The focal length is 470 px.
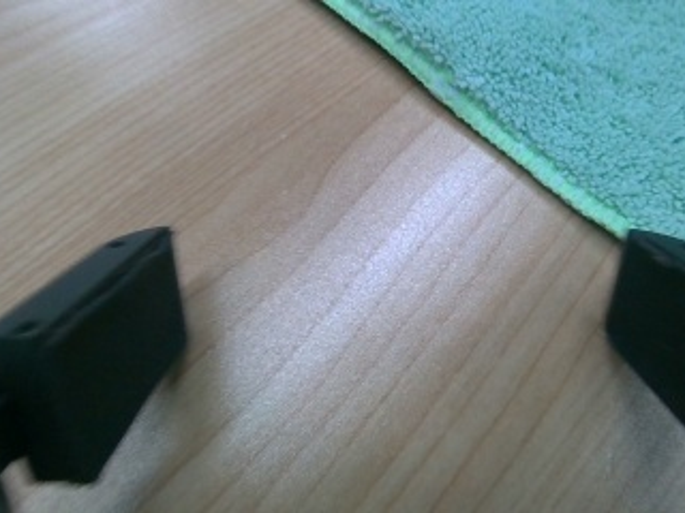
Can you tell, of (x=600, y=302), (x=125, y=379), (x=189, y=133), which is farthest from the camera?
(x=189, y=133)

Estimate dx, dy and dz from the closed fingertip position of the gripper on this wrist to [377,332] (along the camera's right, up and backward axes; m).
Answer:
(-0.003, -0.020, 0.010)

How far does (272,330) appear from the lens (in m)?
0.098

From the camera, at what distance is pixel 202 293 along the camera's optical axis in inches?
4.02

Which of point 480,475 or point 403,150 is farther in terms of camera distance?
point 403,150

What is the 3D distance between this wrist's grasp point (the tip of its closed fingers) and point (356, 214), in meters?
0.009

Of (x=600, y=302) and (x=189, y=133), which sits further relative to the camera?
(x=189, y=133)

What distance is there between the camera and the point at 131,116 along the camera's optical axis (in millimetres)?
122

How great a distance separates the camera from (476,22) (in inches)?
5.08

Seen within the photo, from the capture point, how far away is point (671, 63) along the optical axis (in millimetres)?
125

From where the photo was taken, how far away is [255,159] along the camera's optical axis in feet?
0.380

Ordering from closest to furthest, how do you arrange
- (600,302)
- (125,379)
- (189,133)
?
(125,379), (600,302), (189,133)

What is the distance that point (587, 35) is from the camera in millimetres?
129

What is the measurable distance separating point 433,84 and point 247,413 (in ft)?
0.308

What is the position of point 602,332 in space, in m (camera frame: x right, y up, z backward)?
(0.055, -0.016, -0.096)

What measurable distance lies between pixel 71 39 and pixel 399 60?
92mm

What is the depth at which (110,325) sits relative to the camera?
6.7cm

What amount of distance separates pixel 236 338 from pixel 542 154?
8.5cm

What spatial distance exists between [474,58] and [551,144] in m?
0.031

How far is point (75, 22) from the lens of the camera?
0.448 feet

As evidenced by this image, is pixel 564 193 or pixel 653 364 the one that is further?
pixel 564 193

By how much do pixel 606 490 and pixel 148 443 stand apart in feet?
0.285

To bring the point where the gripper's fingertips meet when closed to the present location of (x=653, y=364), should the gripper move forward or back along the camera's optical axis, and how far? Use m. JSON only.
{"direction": "back", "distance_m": 0.032}

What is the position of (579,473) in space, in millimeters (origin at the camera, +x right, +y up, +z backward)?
(45, -41, -85)

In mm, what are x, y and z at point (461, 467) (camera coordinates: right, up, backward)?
(23, -40, -86)

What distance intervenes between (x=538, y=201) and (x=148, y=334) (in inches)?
3.47

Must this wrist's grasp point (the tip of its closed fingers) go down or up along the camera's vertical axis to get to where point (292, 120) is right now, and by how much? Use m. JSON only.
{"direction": "up", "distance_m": 0.030}
